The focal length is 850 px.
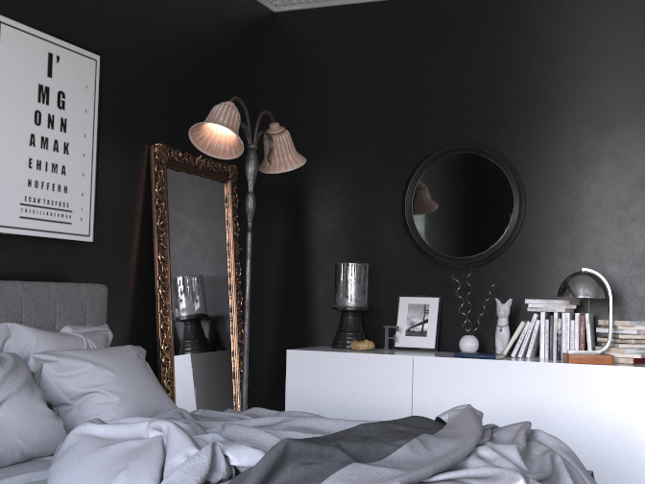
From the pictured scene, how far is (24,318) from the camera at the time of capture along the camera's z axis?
4.21 metres

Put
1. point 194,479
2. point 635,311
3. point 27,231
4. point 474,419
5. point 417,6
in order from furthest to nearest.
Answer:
point 417,6 > point 635,311 > point 27,231 > point 474,419 > point 194,479

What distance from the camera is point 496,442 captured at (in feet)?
11.6

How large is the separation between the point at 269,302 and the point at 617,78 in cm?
309

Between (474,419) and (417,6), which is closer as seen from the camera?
(474,419)

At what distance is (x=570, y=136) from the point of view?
230 inches

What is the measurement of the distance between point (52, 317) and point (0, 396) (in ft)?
3.60

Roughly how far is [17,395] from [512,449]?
194 centimetres

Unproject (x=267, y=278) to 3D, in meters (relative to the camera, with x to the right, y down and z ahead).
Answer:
(-0.43, 0.29, 6.77)

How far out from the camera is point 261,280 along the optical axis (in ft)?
22.0

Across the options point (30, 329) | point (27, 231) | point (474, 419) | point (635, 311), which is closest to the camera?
point (474, 419)

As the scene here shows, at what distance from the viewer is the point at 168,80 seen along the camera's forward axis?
5.59 metres

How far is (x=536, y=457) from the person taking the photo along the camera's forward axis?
337 centimetres

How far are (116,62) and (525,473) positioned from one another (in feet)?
11.3

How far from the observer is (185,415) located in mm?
3660

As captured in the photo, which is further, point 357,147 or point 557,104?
point 357,147

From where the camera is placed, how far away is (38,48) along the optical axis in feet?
14.7

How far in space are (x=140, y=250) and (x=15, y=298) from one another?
122 cm

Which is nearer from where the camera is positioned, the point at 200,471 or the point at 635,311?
the point at 200,471

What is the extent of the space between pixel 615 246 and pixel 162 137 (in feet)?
10.1

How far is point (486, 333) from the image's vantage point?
600 cm

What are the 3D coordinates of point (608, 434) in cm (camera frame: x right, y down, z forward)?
(171, 116, 499)

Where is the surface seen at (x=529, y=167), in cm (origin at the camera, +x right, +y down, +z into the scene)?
(146, -53, 595)
